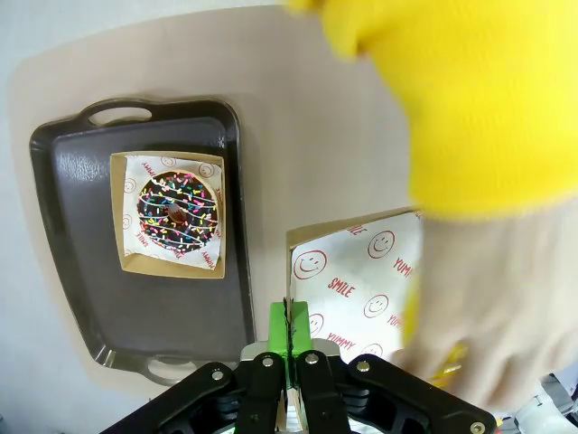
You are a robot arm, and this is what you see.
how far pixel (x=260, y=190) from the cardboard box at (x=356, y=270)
roughly 23.4 cm

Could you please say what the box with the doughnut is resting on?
A dark tray

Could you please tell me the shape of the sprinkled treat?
A round ring

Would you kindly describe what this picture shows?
A gripper with green tips holds the edge of a box lined with smiley-face paper, beside a dark tray carrying a boxed chocolate doughnut with sprinkles, while a person's arm in a yellow sleeve reaches in.

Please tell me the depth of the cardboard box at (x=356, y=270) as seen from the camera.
roughly 16.0 cm

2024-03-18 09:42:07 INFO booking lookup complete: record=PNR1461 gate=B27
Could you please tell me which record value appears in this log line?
PNR1461

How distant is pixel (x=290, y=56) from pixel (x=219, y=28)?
roughly 8.6 cm

